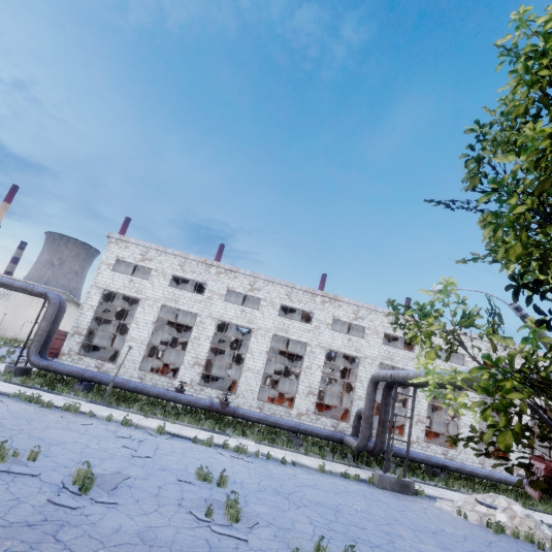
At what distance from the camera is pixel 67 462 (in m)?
8.79

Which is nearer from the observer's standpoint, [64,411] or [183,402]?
[64,411]

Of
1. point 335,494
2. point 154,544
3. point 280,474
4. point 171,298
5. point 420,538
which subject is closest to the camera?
point 154,544

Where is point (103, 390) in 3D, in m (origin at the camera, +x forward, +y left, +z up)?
(20.63, 10.77, -7.24)

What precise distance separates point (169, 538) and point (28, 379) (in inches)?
636

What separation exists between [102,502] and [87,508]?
1.10 ft

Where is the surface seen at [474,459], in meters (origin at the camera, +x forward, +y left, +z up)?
(25.43, -15.58, -14.50)

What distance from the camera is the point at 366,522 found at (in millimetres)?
9933

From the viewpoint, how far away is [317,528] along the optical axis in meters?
8.55

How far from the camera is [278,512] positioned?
900cm

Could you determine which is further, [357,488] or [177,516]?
[357,488]

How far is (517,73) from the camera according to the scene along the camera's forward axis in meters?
5.75

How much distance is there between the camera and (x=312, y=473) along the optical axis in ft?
47.3

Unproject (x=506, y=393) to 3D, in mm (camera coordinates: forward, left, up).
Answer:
(3697, -2621, -1350)

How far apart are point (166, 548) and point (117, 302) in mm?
28037

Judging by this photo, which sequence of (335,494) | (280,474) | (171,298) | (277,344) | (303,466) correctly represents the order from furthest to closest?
(277,344) > (171,298) > (303,466) > (280,474) > (335,494)

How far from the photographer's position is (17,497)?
254 inches

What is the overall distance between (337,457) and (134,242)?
837 inches

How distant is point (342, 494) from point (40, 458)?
1001 centimetres

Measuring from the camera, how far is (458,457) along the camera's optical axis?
25320 millimetres

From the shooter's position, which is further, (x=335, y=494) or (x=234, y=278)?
(x=234, y=278)

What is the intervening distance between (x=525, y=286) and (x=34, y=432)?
13.5m

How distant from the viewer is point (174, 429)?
16.2 metres
